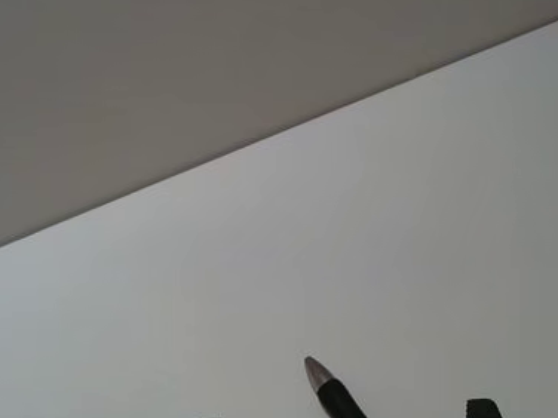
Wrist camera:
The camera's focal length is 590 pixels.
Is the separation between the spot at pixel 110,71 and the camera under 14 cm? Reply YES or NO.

NO.

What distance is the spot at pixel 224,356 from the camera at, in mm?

264 mm.

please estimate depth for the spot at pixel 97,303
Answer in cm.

28.6 cm.

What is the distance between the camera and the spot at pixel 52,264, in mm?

298 mm.

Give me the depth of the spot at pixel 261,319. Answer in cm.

27.3 cm.

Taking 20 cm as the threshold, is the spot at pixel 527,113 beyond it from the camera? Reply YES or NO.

YES.

